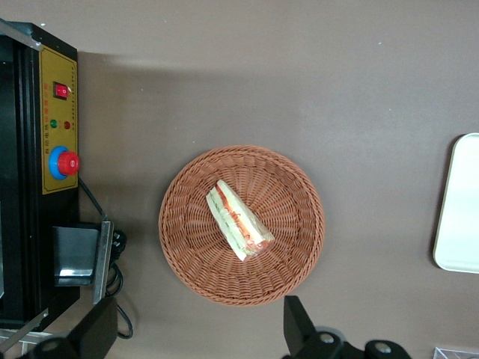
estimated width of the round reddish-brown basket: 293 millimeters.
sensor-to-cream tray distance: 547 millimeters.
the round reddish-brown basket or the sandwich nearer camera: The sandwich.
